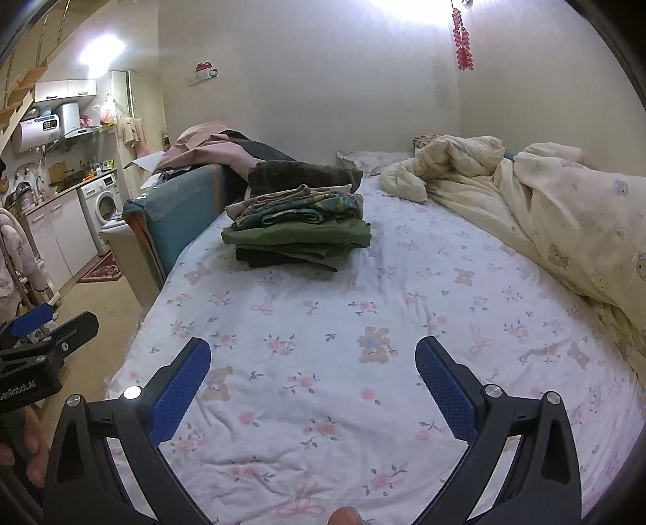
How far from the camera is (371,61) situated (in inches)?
46.31

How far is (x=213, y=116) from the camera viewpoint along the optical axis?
1.345m

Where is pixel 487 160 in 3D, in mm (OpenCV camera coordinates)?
(684, -425, 731)

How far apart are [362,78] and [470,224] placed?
1.243m

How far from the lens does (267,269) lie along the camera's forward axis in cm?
56.6

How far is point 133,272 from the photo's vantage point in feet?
2.604

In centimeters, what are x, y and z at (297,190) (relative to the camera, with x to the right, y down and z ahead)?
(-3.6, -18.2, 55.5)

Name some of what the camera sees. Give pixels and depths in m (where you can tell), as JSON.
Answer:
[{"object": "red patterned rug", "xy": [101, 269], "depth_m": 1.755}, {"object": "dark brown plush garment", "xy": [303, 172], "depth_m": 0.590}, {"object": "red hanging ornament", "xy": [462, 40]}, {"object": "white front-loading washing machine", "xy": [105, 202], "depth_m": 2.008}, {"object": "teal padded board", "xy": [178, 206], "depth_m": 0.592}]

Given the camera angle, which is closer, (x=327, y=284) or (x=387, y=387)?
(x=387, y=387)

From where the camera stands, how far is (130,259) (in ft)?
2.473

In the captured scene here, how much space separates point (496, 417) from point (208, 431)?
319mm

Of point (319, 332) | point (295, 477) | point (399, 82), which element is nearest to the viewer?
point (295, 477)

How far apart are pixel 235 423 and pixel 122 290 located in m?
1.707

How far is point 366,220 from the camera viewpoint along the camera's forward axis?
29.57 inches

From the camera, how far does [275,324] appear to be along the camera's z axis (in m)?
0.417

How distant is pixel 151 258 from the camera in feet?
1.687

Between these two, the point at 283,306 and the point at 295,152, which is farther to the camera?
the point at 295,152

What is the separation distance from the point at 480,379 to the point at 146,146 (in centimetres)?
353.3
